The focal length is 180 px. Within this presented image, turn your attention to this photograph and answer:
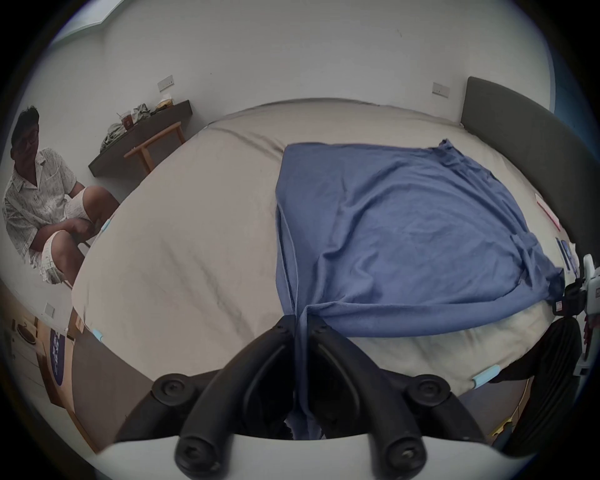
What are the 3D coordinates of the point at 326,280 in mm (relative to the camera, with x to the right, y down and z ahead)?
(27, 41, 179)

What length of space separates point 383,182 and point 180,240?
389mm

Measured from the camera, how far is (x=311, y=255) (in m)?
0.205

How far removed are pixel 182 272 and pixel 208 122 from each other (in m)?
1.504

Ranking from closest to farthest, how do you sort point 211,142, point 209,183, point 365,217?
1. point 365,217
2. point 209,183
3. point 211,142

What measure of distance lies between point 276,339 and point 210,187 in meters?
0.381

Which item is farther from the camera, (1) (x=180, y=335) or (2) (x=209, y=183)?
(2) (x=209, y=183)

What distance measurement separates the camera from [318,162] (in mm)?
366

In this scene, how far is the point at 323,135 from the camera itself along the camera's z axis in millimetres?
495

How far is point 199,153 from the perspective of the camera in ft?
1.776

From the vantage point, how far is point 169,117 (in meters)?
0.815

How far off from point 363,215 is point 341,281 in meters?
0.119

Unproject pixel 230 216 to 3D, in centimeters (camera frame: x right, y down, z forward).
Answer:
(-11.8, -4.2, 28.6)

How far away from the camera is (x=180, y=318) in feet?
0.581

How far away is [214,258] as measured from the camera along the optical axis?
23.3cm

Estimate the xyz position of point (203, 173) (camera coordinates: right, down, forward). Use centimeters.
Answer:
(-26.3, -18.4, 41.7)

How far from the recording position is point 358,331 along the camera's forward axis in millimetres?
129

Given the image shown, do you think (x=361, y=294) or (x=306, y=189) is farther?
(x=306, y=189)

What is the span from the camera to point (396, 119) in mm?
672

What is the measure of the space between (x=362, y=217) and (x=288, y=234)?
11.1 centimetres

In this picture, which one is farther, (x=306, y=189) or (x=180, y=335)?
(x=306, y=189)

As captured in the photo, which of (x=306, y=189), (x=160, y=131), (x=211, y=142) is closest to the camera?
(x=306, y=189)

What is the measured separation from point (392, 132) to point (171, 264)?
74.6 cm
